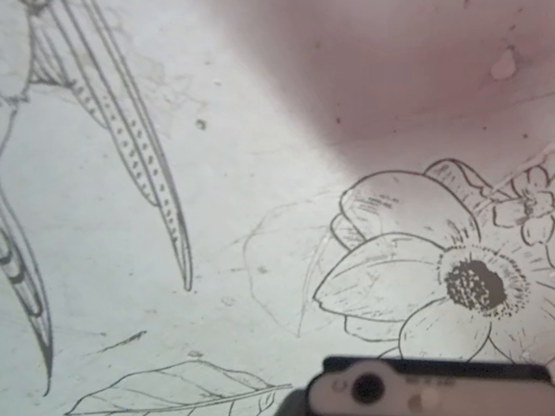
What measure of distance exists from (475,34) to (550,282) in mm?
80

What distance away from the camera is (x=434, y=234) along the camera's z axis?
0.129m

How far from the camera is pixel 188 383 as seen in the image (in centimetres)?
17.0

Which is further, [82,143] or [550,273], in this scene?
[550,273]

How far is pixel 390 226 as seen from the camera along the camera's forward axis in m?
0.128

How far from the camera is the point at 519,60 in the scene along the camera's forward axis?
0.096 metres

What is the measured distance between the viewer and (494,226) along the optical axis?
12.6cm

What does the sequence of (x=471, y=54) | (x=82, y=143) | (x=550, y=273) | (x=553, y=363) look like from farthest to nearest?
(x=553, y=363)
(x=550, y=273)
(x=82, y=143)
(x=471, y=54)

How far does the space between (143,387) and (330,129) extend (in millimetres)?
96

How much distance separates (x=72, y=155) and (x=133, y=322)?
49mm

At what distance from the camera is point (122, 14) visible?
0.098 metres

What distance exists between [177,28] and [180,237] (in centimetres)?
4.9

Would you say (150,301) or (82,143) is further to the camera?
(150,301)

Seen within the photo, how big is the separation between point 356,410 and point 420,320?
0.232 ft

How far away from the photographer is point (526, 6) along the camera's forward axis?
8.8cm

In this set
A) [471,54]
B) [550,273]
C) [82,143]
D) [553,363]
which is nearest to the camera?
[471,54]

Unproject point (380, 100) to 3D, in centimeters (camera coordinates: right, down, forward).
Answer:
(2.0, -2.0, 10.5)

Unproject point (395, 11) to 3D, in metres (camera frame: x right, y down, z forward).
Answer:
(0.021, -0.033, 0.092)

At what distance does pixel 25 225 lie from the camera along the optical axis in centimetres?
13.2

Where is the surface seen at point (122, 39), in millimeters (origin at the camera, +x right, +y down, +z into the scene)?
(-25, -28, 101)

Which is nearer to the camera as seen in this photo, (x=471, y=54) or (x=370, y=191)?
(x=471, y=54)

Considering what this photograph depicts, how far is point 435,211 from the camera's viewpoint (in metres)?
0.124
